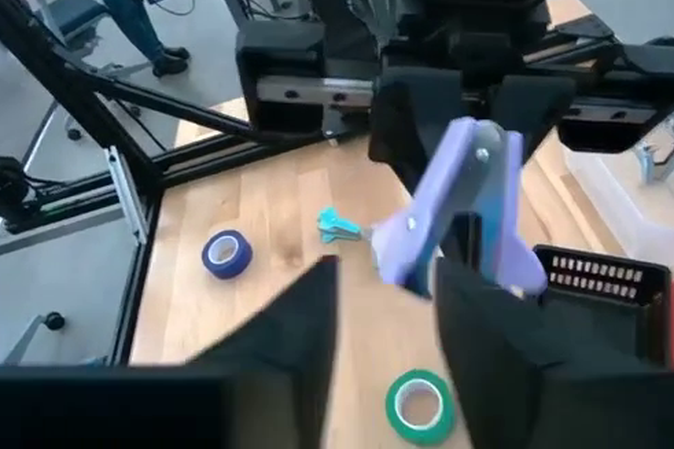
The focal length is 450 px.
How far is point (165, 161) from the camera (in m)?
0.743
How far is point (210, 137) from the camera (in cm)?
74.7
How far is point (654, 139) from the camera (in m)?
0.508
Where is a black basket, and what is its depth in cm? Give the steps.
Pixel: (607, 293)
Endpoints: (595, 334), (610, 255)
Size in the image = √((610 - 595)² + (334 - 255)²) = 80 px
Real size ≈ 7.8 cm
Distance from the camera = focal length × real size / size in the image = 450 × 7.8 / 80 = 43.9 cm
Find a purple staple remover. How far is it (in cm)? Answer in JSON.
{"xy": [470, 183], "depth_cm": 14.7}
